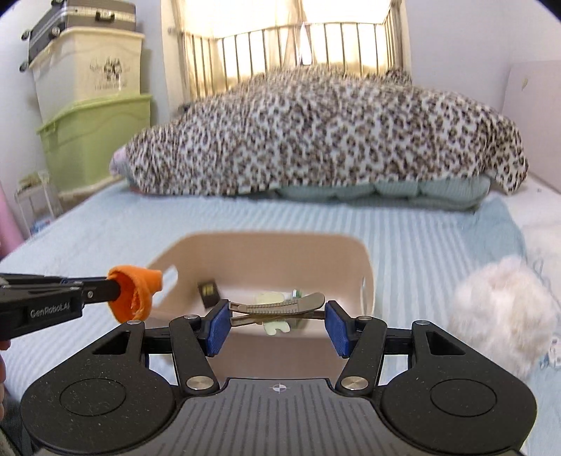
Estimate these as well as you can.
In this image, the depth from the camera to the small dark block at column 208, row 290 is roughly 428 millimetres.
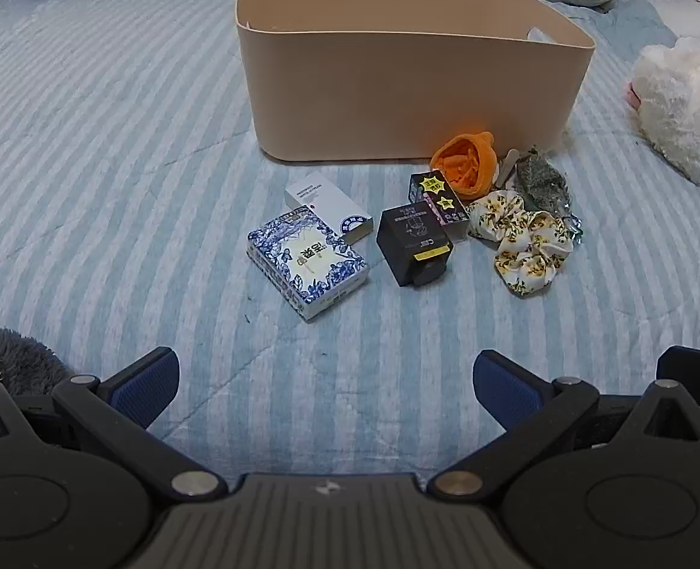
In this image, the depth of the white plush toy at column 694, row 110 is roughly 339 millimetres.
